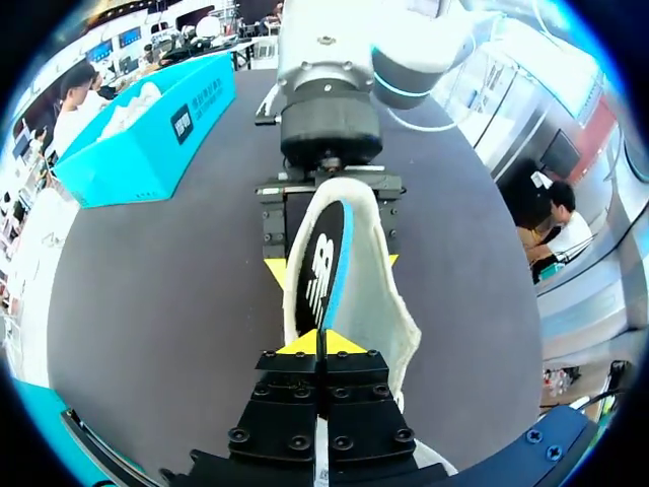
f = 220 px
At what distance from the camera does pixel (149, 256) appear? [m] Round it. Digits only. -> 0.22
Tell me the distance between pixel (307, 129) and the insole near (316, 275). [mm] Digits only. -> 86
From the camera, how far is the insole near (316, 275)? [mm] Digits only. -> 131
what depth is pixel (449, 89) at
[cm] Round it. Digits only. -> 108
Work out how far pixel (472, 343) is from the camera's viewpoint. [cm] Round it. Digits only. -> 21
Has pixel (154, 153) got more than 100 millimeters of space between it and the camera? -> yes
